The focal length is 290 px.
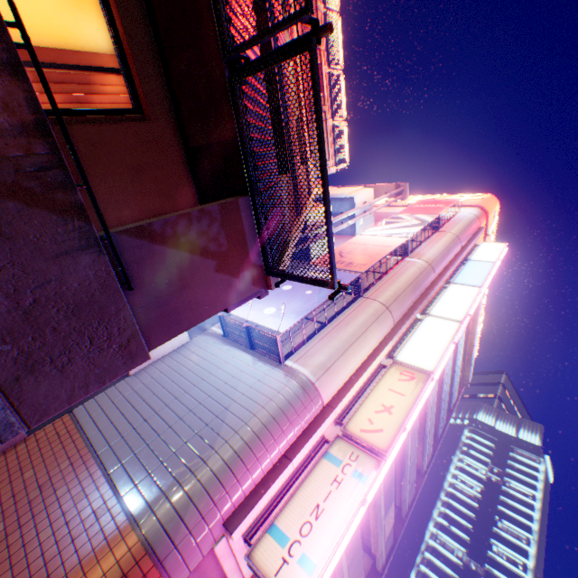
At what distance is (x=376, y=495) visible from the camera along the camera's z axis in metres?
12.3

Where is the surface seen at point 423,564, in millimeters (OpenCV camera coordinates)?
(20274, 41708, 43688)

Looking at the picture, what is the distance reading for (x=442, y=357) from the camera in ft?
32.6

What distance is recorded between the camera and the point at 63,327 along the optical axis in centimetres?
243

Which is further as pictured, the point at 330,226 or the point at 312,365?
the point at 312,365

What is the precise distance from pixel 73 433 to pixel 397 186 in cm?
2220

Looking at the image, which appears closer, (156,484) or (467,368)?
(156,484)

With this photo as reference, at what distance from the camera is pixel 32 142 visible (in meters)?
2.10

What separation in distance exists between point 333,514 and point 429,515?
59281mm

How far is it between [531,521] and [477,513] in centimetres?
766

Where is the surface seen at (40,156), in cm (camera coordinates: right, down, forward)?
(-184, -98, 214)

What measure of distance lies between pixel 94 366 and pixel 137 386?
654 centimetres

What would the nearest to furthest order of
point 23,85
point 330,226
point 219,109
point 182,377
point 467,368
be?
point 23,85 < point 330,226 < point 219,109 < point 182,377 < point 467,368

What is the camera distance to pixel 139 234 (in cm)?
286

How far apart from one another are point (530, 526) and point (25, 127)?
71.1m

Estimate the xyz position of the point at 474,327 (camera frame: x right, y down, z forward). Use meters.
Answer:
(14.54, 3.01, 22.64)

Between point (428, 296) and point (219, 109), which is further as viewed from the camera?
point (428, 296)

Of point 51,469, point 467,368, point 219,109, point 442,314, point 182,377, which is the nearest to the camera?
point 219,109

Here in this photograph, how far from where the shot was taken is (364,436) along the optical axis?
771 cm

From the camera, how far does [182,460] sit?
19.6 ft

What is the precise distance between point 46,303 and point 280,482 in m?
6.02

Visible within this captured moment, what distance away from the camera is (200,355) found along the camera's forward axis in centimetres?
922

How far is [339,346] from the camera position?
8.76m
